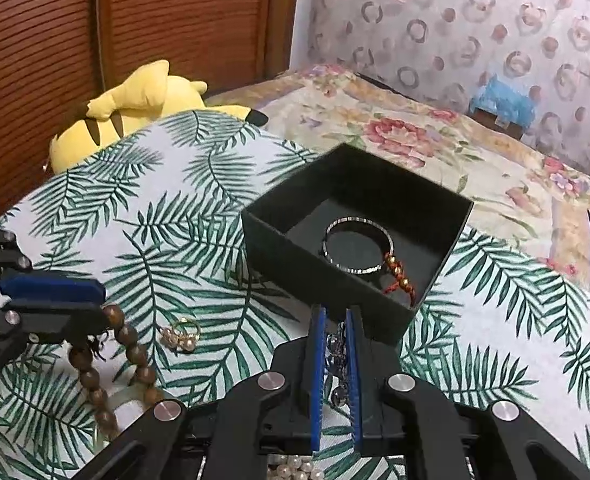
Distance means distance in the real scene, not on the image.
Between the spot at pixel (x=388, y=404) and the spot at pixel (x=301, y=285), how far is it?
15.1 centimeters
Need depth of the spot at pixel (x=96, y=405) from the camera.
15.4 centimeters
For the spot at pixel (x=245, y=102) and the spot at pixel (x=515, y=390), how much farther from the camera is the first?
83.0 centimeters
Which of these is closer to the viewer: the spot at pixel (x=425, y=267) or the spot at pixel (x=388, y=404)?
the spot at pixel (x=388, y=404)
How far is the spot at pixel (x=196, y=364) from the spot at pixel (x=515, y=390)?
22.2 centimeters
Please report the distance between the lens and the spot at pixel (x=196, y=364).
20.2 centimeters
